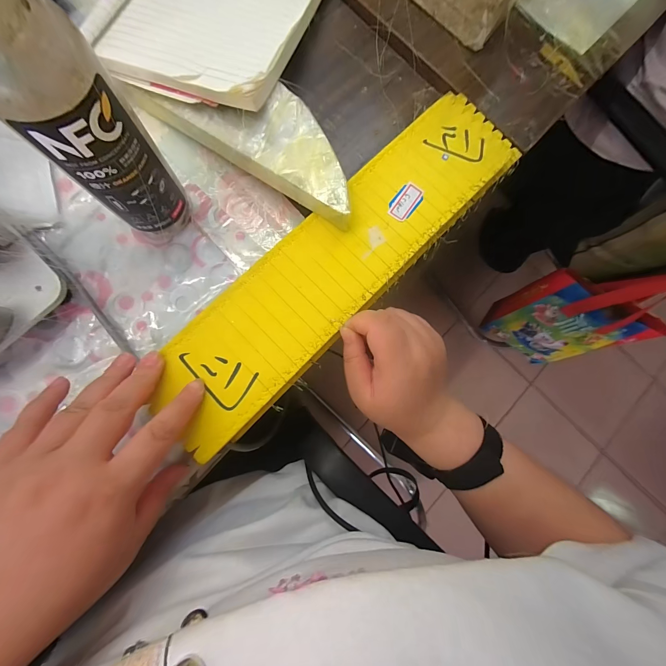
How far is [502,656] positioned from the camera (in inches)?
4.04

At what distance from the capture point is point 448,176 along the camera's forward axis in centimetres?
25.4

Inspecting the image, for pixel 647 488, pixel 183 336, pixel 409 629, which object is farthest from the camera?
pixel 647 488

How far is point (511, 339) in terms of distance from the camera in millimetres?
734

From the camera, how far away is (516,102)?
0.279 meters

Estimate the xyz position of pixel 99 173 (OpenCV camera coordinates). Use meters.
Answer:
(-0.127, -0.087, 0.167)

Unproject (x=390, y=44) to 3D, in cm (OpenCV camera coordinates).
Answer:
(5.4, -27.2, 28.8)

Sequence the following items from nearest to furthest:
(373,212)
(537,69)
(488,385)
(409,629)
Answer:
(409,629) < (373,212) < (537,69) < (488,385)

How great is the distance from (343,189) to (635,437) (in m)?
1.620

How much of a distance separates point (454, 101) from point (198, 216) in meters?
0.240

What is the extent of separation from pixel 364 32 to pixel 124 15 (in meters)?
0.201

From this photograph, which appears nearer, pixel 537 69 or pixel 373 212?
pixel 373 212

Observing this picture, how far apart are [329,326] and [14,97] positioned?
18.8 cm

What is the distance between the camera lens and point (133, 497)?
6.68 inches

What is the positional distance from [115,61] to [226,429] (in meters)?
0.279

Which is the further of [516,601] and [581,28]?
[581,28]

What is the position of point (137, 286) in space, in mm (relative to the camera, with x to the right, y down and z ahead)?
(-157, -37, 245)

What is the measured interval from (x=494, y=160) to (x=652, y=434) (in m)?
1.507

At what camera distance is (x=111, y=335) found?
235 mm

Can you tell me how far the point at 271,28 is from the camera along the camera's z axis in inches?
9.90

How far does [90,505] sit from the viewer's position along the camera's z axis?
15.4 centimetres

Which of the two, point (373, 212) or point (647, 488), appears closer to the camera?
point (373, 212)

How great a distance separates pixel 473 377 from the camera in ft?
3.126
